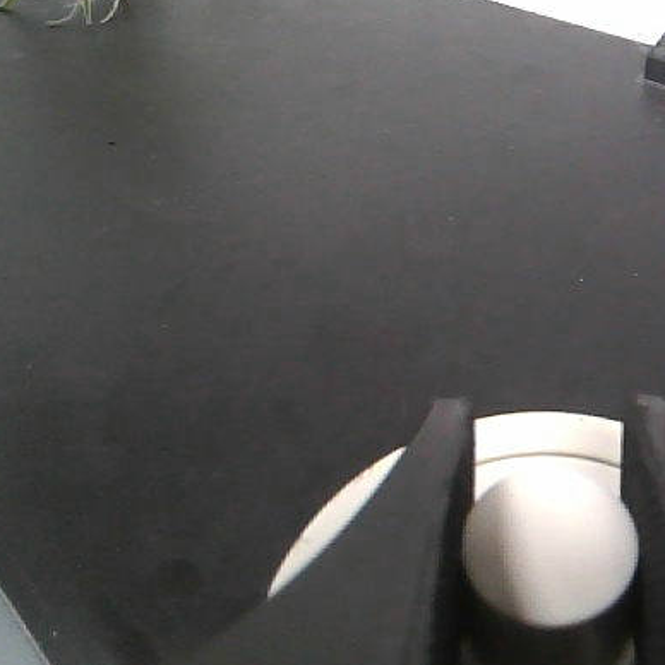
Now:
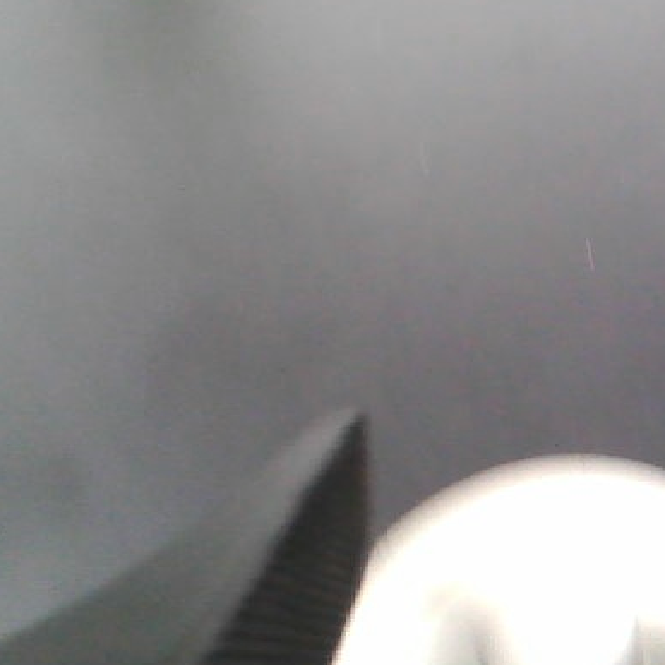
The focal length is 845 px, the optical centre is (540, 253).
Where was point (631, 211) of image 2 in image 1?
[597, 256]
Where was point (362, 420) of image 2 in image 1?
[459, 378]
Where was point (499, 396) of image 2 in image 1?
[540, 363]
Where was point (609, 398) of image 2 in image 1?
[606, 363]
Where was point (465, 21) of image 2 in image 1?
[442, 115]
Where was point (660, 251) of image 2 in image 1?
[620, 281]
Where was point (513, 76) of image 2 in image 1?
[492, 160]
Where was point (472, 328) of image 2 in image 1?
[512, 326]
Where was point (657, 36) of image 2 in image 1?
[589, 136]
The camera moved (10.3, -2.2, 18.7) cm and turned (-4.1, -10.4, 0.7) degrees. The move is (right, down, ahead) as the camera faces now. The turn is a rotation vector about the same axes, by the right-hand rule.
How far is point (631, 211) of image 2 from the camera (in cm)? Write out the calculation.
In image 1: (597, 256)
Lens distortion: small
Without the rotation = (597, 256) rotated by (4.1, 10.4, -0.7) degrees = (755, 193)
Parallax in x = 755 - 631 = 124 px
Pixels from centre = 755 - 540 = 215 px
Depth = (focal length * move right - pixels from centre * move ahead) / parallax = (845 * 10.3 - 215 * 18.7) / 124 = (8703.5 - 4020.5) / 124 = 4683 / 124 = 37.8 cm
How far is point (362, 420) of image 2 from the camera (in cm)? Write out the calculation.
In image 1: (459, 378)
Lens distortion: small
Without the rotation = (459, 378) rotated by (4.1, 10.4, -0.7) degrees = (614, 317)
Parallax in x = 614 - 362 = 252 px
Pixels from centre = 614 - 540 = 74 px
Depth = (focal length * move right - pixels from centre * move ahead) / parallax = (845 * 10.3 - 74 * 18.7) / 252 = (8703.5 - 1383.8) / 252 = 7319.7 / 252 = 29.0 cm
